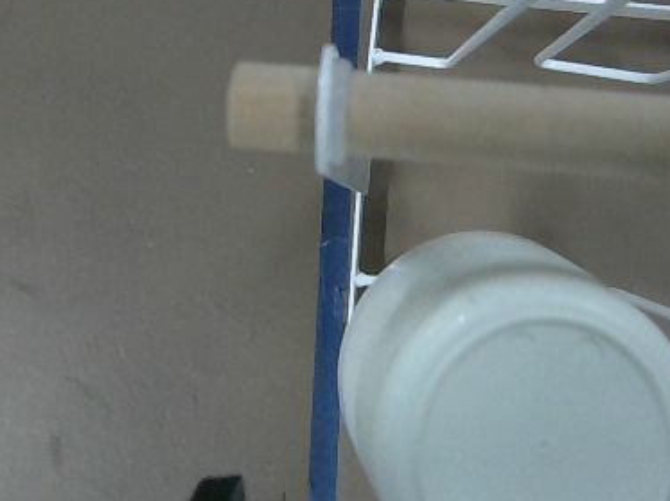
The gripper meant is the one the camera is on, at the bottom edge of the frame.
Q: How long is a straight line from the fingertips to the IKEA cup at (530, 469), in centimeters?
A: 2.6cm
